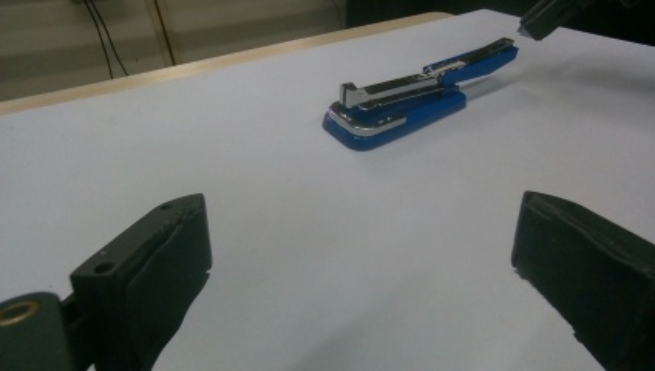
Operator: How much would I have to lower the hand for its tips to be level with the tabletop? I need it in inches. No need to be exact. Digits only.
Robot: 3
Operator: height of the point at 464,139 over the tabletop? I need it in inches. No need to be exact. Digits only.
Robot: 0
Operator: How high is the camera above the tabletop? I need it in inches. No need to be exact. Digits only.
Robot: 6
